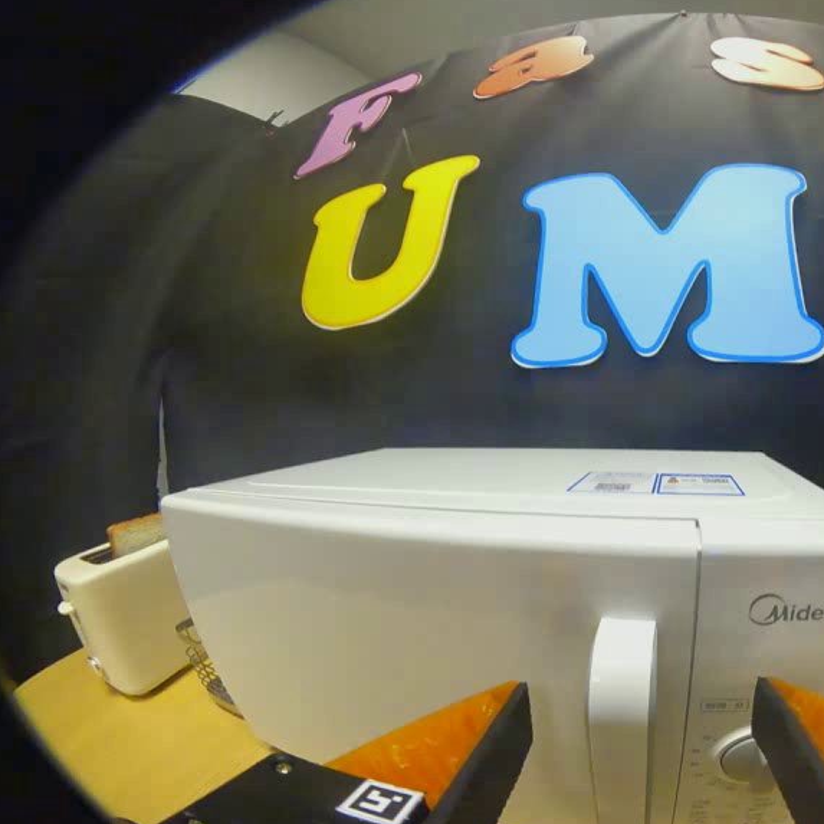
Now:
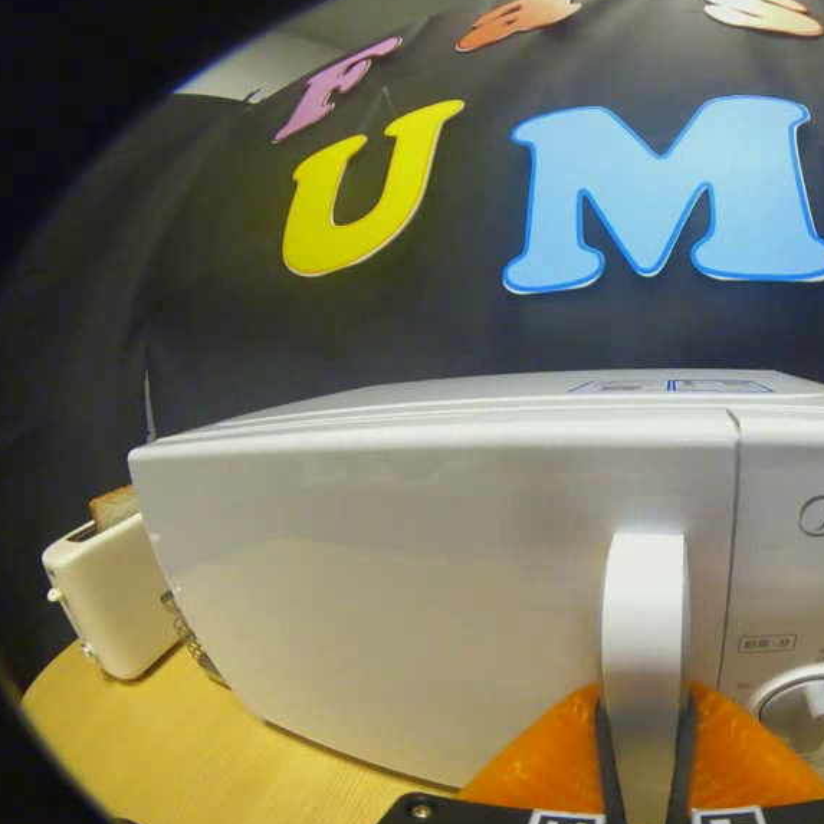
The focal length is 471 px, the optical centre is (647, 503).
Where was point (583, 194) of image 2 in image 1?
[588, 269]
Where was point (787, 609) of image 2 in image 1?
[737, 678]
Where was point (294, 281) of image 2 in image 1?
[313, 331]
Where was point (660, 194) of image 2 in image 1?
[661, 272]
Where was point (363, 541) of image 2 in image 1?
[391, 608]
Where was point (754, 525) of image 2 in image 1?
[708, 613]
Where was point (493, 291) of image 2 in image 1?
[502, 361]
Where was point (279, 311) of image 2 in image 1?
[298, 358]
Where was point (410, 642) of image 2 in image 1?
[425, 691]
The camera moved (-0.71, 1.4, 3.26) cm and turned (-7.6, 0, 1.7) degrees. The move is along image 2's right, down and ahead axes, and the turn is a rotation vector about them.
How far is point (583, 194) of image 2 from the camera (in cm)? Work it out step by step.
Match in image 1: (588, 269)
Lens distortion: too large to triangulate
Depth by eye ≈ 39.6 cm
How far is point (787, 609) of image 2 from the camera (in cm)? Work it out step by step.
Match in image 1: (737, 678)
Lens distortion: too large to triangulate
Depth by eye ≈ 13.1 cm
